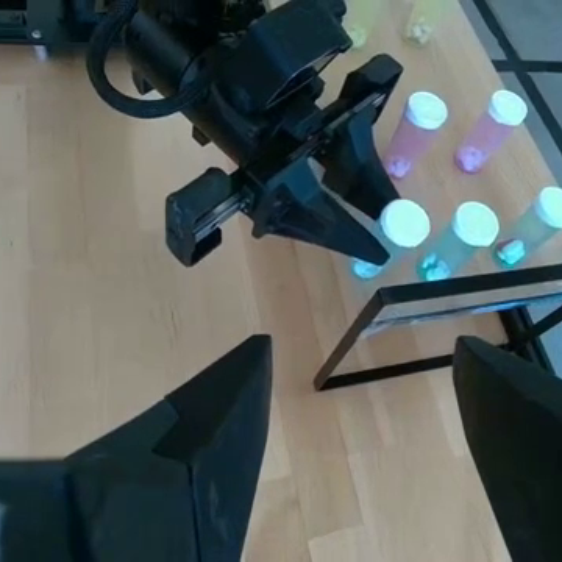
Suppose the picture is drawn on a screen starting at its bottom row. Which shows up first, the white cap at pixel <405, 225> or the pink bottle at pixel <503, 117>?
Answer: the white cap
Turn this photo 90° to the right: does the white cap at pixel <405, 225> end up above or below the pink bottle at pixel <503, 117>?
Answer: above
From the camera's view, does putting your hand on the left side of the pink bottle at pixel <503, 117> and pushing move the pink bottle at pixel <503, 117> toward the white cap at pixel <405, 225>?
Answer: no
